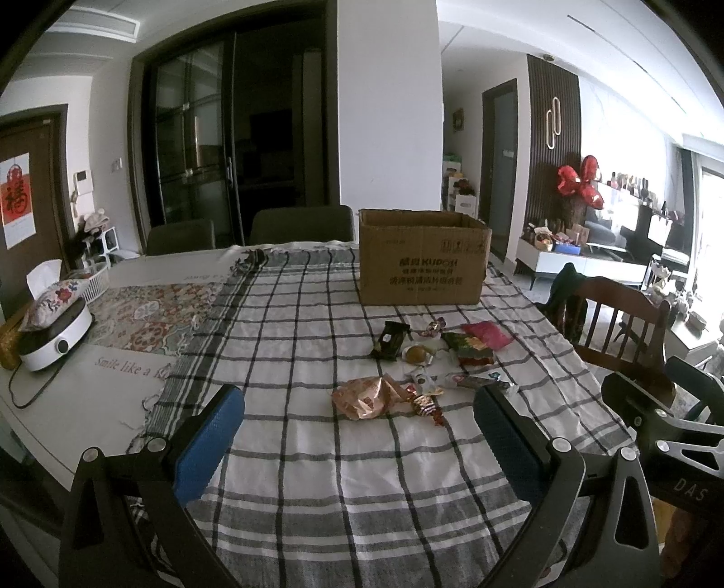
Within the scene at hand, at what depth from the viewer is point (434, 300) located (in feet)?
1.647

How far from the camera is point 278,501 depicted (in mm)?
201

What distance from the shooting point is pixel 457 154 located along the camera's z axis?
3.739 meters

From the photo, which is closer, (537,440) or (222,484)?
(537,440)

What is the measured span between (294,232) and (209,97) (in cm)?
139.7

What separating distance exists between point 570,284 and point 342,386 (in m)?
0.562

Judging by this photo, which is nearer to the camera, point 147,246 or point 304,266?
point 304,266

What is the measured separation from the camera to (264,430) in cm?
27.3

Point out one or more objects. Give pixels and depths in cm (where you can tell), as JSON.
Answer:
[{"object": "checked tablecloth", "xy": [316, 452], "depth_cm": 25.2}, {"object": "white cooker", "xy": [54, 334]}, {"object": "pink packet", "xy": [489, 334], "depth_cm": 39.4}, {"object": "open cardboard box", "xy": [423, 258], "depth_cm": 45.6}, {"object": "black bar", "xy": [390, 339], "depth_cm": 40.5}, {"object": "crumpled tan packet", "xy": [369, 398], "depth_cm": 27.8}]

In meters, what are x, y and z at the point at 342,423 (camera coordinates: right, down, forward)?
(-0.018, 0.127, 0.286)

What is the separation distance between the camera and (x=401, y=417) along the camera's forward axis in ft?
0.955

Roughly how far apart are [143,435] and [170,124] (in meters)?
2.079

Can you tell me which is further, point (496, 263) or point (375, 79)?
point (496, 263)

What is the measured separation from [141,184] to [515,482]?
7.722 ft

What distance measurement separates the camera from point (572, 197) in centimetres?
194.5

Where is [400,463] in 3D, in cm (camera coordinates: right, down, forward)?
(4.1, 15.2, 23.9)

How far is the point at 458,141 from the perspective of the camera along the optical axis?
3642 mm

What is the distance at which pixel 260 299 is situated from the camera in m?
0.543
